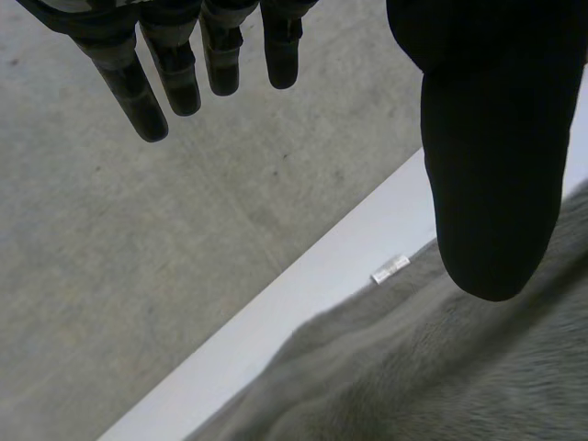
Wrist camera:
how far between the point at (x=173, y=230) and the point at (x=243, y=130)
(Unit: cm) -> approximately 21.2cm
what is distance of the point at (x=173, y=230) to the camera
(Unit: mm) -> approximately 580mm
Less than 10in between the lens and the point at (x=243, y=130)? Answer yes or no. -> no
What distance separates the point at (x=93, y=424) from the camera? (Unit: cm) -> approximately 52.4cm
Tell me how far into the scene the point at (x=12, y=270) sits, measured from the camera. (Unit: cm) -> approximately 48.4cm
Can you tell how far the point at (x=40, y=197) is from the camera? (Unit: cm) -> approximately 50.0cm
